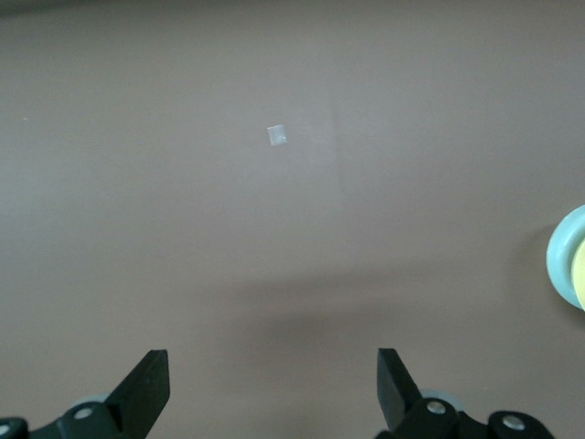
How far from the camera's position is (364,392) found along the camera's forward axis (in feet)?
1.93

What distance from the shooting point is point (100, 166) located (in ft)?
1.93

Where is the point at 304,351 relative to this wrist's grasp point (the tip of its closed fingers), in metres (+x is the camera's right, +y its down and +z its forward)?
(0.026, 0.151, 0.425)

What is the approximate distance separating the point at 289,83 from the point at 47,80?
0.40 m

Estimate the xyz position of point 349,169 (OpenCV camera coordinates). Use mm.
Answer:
(86, -86, 564)

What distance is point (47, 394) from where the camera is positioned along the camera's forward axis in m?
0.62

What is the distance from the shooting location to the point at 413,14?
542 mm

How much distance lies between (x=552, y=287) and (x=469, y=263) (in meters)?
0.14

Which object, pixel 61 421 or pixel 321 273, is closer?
pixel 61 421

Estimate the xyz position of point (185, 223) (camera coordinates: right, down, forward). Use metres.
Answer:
(-0.182, 0.000, 0.586)

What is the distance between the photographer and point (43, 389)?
0.62 meters

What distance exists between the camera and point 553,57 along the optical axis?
1.751 feet

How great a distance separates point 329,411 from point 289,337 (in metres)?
0.14

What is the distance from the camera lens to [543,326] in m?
0.56

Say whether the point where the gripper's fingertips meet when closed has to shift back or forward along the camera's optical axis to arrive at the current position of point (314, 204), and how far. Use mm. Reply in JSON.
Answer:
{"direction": "forward", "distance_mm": 407}

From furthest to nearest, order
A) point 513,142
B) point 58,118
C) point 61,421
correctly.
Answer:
point 58,118, point 513,142, point 61,421

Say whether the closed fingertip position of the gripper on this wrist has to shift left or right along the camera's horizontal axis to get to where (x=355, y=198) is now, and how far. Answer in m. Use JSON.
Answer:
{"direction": "right", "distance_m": 0.106}

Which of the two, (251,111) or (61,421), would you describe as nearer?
(61,421)

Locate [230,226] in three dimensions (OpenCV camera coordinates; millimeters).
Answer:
(-106, 5, 582)

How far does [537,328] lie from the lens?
0.56m

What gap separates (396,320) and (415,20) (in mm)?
473

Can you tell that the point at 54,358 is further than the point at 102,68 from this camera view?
Yes

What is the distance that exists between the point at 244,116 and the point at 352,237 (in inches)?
10.24

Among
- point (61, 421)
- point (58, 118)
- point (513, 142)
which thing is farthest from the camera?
point (58, 118)

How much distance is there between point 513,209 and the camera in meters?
0.55

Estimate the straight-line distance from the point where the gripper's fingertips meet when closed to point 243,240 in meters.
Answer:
0.43

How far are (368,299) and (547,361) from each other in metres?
0.30
